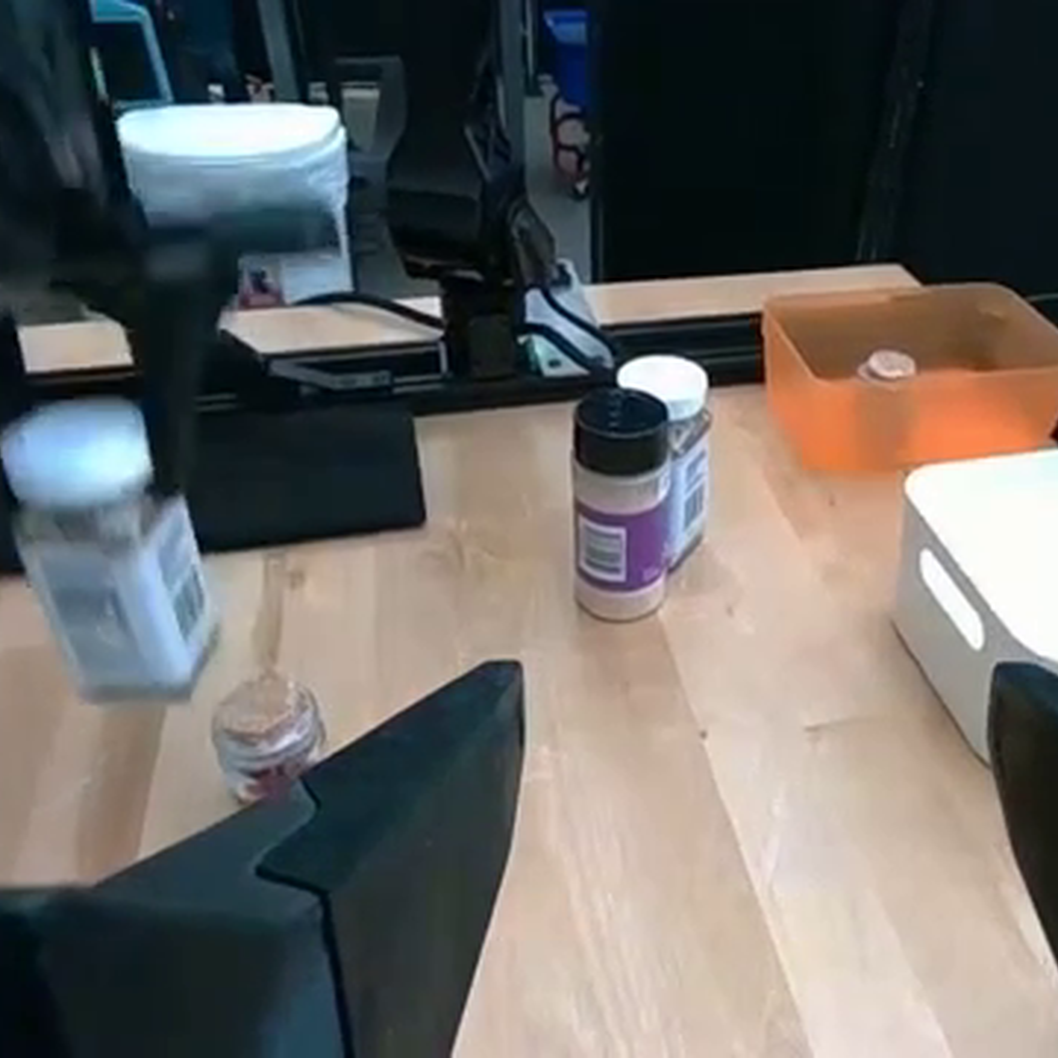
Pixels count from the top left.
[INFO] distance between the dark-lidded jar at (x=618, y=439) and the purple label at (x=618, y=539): 2.1 inches
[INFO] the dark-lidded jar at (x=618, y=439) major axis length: 4.6 inches
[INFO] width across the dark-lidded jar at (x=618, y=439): 1.7 inches
